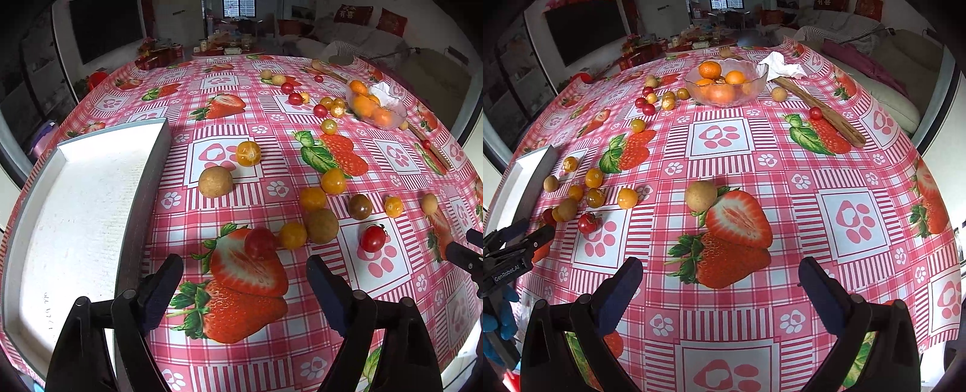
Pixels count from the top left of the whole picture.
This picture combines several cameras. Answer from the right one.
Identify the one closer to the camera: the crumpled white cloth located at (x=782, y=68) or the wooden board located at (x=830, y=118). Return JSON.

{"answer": "wooden board"}

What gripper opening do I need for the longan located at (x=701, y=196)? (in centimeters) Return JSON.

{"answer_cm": 3}

